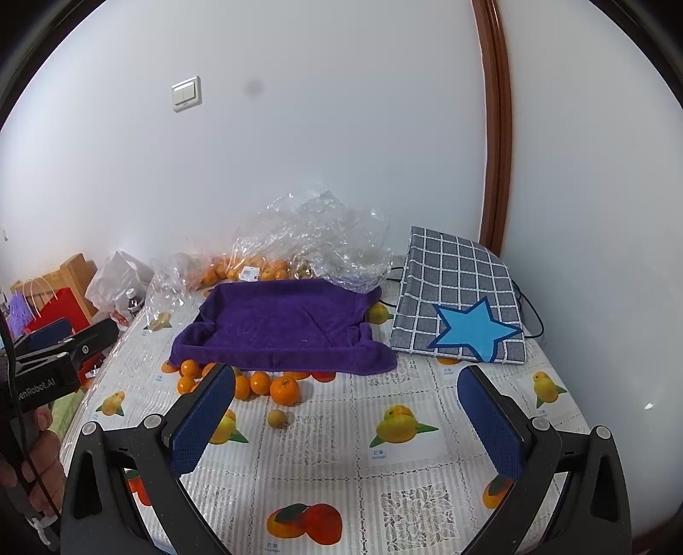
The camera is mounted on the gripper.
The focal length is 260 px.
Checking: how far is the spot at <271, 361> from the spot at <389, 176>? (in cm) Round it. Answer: The Euclidean distance from the spot at <271, 361> to the spot at <389, 176> measures 51 cm.
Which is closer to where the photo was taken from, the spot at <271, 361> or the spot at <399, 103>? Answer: In the comparison between the spot at <271, 361> and the spot at <399, 103>, the closer to the camera is the spot at <271, 361>.
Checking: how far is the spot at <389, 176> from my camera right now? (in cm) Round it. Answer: Relative to the camera, the spot at <389, 176> sits at a depth of 62 cm.
